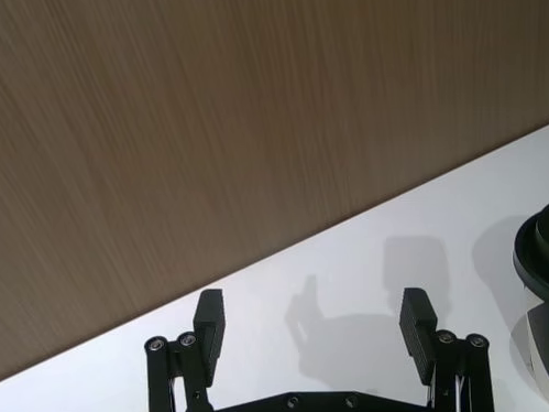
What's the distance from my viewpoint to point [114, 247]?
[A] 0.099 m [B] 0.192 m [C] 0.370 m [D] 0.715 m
C

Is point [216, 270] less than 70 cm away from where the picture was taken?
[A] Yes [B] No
A

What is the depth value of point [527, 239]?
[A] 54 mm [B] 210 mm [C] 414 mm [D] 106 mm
B

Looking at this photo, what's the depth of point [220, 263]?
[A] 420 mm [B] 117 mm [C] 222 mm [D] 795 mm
A

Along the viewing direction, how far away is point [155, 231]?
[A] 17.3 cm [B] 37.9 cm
B

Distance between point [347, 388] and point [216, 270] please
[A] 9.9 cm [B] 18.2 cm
B

